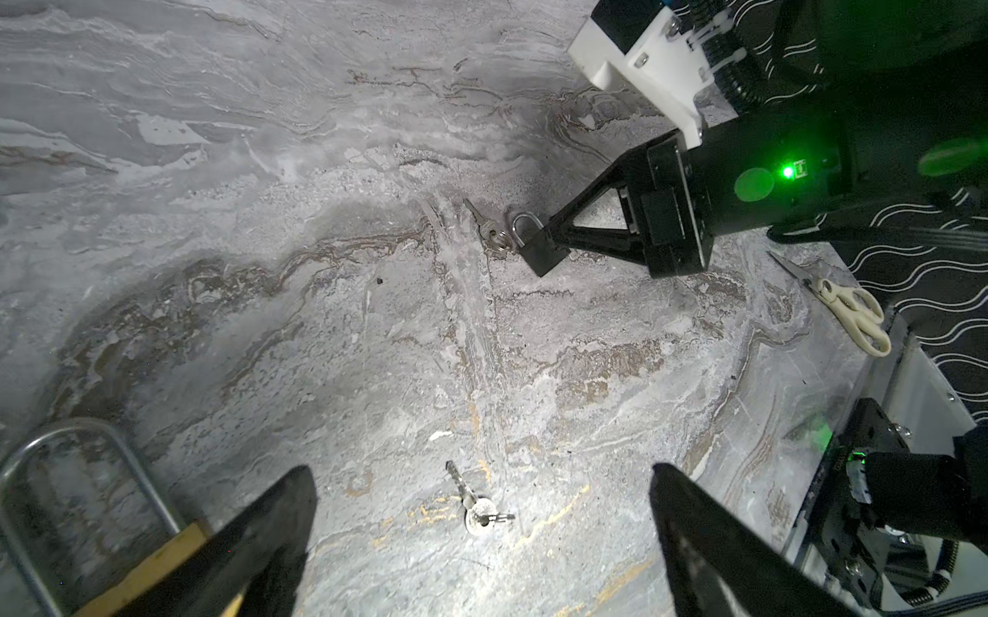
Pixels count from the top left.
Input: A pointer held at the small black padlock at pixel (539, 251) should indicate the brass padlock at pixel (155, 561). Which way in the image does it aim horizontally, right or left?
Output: left
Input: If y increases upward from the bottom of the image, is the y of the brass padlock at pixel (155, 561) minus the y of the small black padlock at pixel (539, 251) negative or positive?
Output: negative
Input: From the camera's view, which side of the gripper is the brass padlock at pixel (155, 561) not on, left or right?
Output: right
